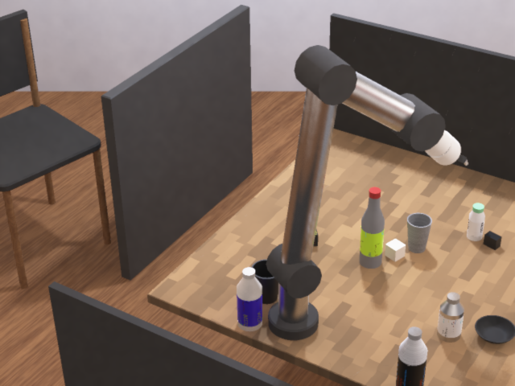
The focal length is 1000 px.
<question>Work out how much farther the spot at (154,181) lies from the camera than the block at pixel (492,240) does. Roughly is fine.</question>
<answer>I'd say 0.9 meters.</answer>
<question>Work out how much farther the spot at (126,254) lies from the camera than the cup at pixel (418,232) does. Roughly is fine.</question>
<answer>I'd say 1.0 meters.</answer>
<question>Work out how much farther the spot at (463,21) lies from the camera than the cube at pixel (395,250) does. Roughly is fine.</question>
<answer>I'd say 2.0 meters.</answer>
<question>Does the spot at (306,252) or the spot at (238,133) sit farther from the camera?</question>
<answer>The spot at (238,133) is farther.</answer>
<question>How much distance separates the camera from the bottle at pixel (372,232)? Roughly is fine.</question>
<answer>Estimated at 2.6 meters.</answer>
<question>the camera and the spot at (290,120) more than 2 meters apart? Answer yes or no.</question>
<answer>yes</answer>
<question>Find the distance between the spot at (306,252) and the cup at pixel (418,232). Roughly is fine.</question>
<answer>Close to 0.5 meters.</answer>
